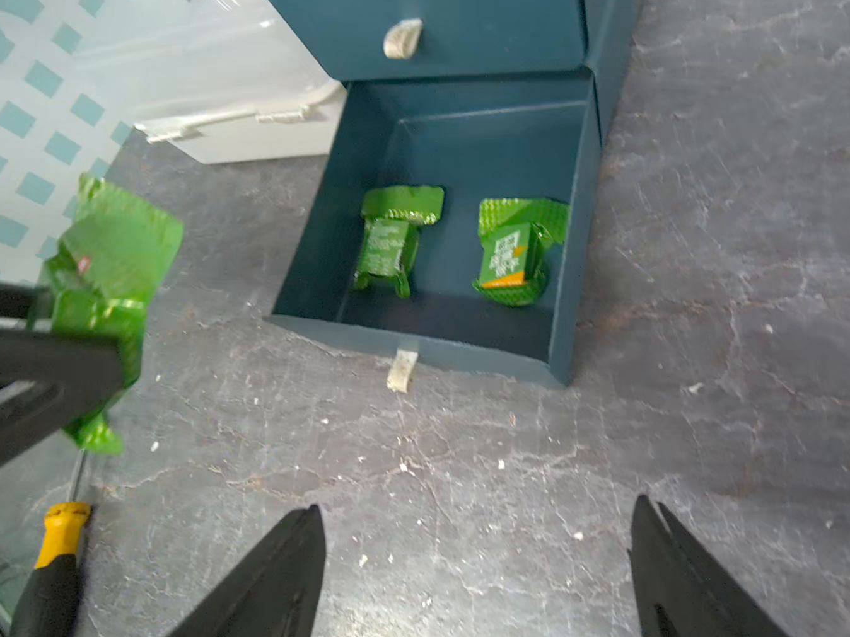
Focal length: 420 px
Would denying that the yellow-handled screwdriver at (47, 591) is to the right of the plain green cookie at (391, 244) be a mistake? no
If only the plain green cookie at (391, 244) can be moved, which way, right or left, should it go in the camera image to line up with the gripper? right
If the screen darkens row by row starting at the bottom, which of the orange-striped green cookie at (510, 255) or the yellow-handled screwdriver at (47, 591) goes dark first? the yellow-handled screwdriver
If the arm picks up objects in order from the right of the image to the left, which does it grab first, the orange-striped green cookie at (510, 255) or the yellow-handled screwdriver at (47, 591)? the orange-striped green cookie
